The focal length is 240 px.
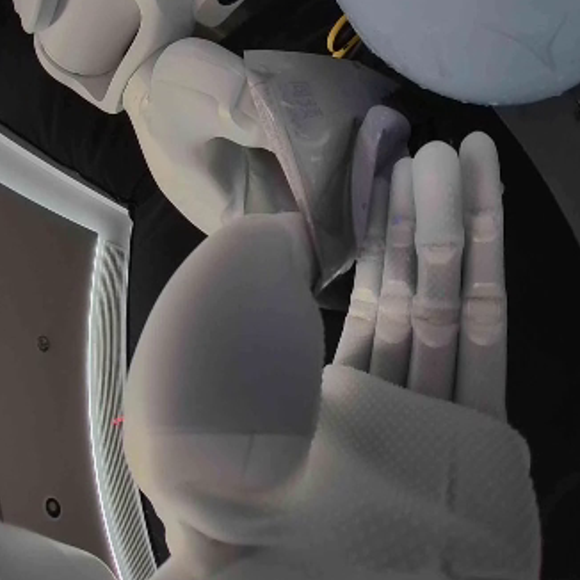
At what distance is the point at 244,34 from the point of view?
748 mm

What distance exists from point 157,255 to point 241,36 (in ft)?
2.992

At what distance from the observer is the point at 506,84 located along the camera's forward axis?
54 mm

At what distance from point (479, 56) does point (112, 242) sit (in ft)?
5.583

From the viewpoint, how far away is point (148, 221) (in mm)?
1262

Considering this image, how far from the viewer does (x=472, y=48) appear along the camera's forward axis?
0.164 feet

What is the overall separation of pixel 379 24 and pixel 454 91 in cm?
4.2

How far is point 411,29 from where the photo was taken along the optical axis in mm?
60

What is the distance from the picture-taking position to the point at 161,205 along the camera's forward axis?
120.5 centimetres

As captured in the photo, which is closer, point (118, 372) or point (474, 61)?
point (474, 61)

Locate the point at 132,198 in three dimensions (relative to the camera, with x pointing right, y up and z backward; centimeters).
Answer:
(-105.9, 45.2, -137.4)

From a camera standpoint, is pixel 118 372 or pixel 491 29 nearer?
pixel 491 29

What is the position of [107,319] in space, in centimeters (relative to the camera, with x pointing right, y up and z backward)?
(-103.3, -15.6, -116.1)

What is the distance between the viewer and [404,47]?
70mm

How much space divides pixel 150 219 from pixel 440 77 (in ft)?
4.878

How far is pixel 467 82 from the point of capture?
2.55 inches
